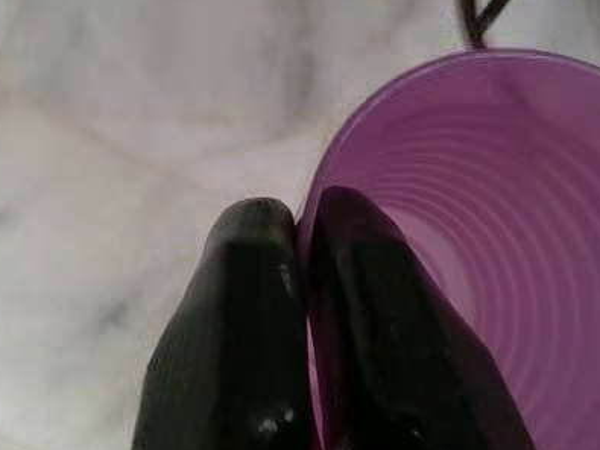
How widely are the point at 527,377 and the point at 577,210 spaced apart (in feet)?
0.121

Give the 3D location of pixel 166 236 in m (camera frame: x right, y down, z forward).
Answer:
(-0.147, 0.012, 0.667)

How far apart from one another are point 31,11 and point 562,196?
0.707 metres

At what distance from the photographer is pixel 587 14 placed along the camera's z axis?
0.853 m

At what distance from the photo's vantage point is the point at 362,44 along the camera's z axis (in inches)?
30.75

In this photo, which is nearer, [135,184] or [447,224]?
[447,224]

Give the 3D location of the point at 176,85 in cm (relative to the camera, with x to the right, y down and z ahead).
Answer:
(-14.4, -16.3, 70.1)

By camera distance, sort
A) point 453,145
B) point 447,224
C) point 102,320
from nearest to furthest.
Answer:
point 453,145
point 447,224
point 102,320

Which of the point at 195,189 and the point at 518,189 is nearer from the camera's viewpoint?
the point at 518,189

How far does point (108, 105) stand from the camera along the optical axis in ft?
2.212

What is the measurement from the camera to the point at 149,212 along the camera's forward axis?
0.667 metres

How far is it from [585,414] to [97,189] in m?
0.601

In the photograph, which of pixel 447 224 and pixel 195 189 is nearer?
pixel 447 224

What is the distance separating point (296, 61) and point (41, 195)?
0.342 meters

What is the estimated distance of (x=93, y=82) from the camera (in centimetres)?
67.6

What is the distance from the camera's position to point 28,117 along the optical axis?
0.650 metres

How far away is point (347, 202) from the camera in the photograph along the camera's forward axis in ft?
0.281

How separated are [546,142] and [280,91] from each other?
63.6cm

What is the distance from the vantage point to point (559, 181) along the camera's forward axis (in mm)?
128

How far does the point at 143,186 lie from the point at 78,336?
17.3 cm

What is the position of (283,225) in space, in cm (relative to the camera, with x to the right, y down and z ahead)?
(-0.2, 0.0, 8.0)

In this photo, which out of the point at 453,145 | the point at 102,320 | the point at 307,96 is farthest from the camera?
the point at 307,96

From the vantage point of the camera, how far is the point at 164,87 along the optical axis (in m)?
0.696
